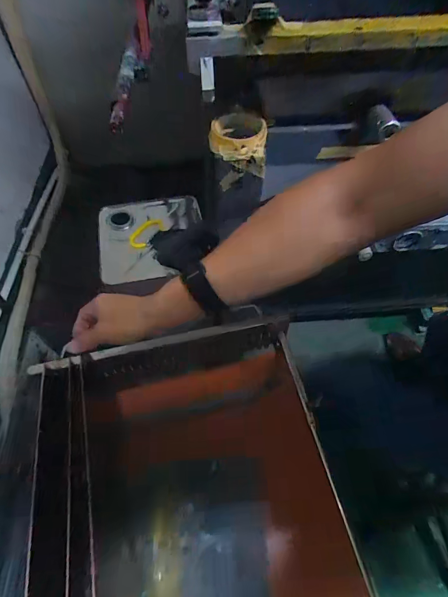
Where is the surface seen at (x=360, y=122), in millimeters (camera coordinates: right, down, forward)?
(222, -286, 539)

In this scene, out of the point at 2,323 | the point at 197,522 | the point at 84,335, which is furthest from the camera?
the point at 2,323

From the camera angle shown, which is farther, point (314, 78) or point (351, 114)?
point (351, 114)

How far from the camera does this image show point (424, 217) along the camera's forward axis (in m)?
0.31

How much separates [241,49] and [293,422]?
647 mm

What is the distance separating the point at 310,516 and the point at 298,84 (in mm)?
721

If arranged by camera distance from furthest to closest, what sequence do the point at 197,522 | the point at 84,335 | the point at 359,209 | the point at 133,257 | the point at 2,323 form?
the point at 2,323 → the point at 133,257 → the point at 197,522 → the point at 84,335 → the point at 359,209

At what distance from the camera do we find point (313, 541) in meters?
0.58

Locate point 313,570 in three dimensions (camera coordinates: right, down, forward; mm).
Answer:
(152, 461, 562)

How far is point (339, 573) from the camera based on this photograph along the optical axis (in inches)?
21.87

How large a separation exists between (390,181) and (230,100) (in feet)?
1.10

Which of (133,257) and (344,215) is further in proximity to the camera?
(133,257)

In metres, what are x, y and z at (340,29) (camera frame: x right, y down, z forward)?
(0.144, -0.331, 0.408)

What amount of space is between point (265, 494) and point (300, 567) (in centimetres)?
12.1

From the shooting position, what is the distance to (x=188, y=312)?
0.37 m

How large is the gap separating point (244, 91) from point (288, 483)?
688 mm

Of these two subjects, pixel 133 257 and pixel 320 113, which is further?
pixel 133 257

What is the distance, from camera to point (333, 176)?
0.32m

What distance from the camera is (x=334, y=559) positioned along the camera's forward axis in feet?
1.86

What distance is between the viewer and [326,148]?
581 mm

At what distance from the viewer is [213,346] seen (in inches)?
22.95

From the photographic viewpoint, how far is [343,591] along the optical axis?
542 mm

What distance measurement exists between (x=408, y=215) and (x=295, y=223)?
4.12 inches
